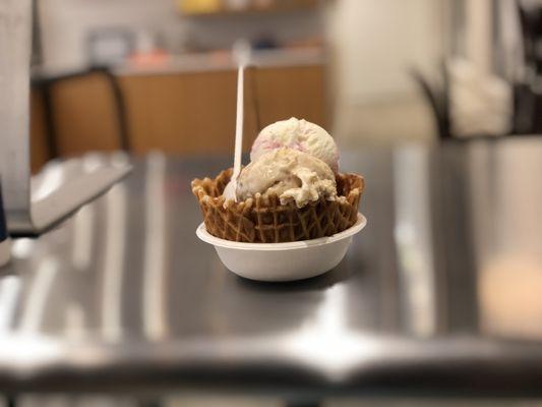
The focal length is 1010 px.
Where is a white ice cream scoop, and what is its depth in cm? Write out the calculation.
Location: (288, 177)
Edge pixels: (240, 175), (335, 179)
Size in pixels = √((335 - 240)² + (179 - 175)²) = 95 px
True size ≈ 7.0 cm
Depth = focal length × true size / size in pixels = 1010 × 7.0 / 95 = 74.4 cm
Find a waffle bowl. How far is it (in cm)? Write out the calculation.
Location: (280, 230)
Edge pixels: (196, 230), (359, 230)
Size in pixels = 359 - 196 = 163 px
True size ≈ 12.0 cm
Depth = focal length × true size / size in pixels = 1010 × 12.0 / 163 = 74.4 cm
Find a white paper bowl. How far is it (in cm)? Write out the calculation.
Location: (284, 254)
Edge pixels: (221, 258), (347, 248)
Size in pixels = √((347 - 221)² + (258 - 248)²) = 126 px
True size ≈ 9.4 cm
Depth = focal length × true size / size in pixels = 1010 × 9.4 / 126 = 75.3 cm
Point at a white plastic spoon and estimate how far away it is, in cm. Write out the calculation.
Location: (237, 136)
Edge pixels: (233, 198), (243, 63)
Size in pixels = √((243 - 233)² + (198 - 63)²) = 135 px
True size ≈ 10.5 cm
Depth = focal length × true size / size in pixels = 1010 × 10.5 / 135 = 78.6 cm
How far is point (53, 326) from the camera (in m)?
0.704
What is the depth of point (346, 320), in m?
0.690
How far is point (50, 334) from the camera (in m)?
0.693
